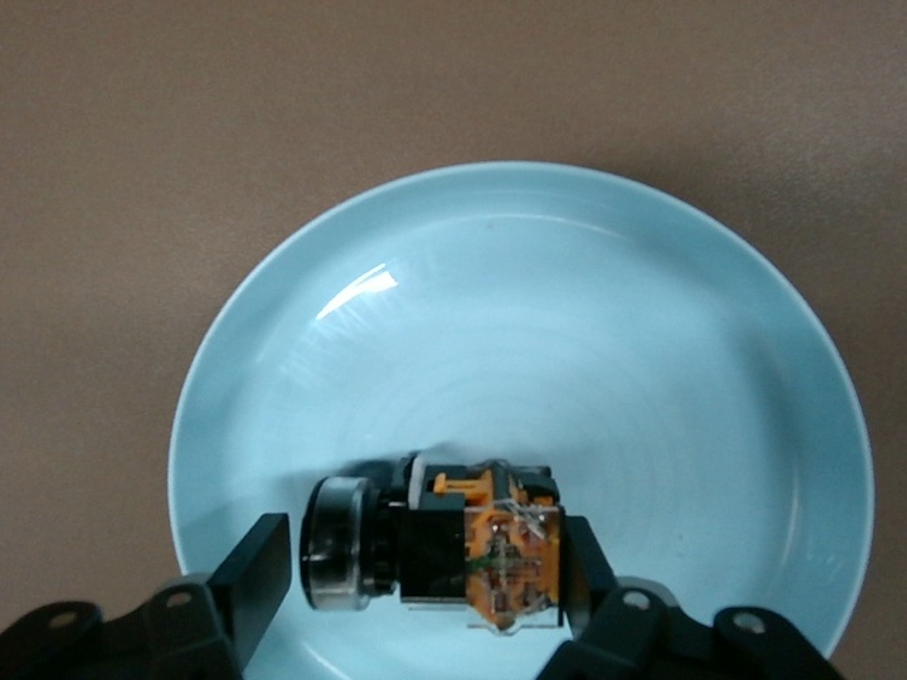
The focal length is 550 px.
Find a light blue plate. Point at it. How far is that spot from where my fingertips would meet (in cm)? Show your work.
Where the fingertips would meet: pixel (423, 553), depth ≈ 16.4 cm
Light blue plate: pixel (527, 312), depth ≈ 14.8 cm
Ahead = object depth − fingertip depth = 14.8 − 16.4 = -1.6 cm
Right of the fingertips ≈ 2.9 cm
Down from the fingertips ≈ -7.1 cm
Straight-line distance = √(ahead² + right² + down²) = √((-1.6)² + 2.9² + (-7.1)²) = 7.8 cm
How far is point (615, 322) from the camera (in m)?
0.146
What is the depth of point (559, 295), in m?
0.146
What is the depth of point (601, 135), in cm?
14.7
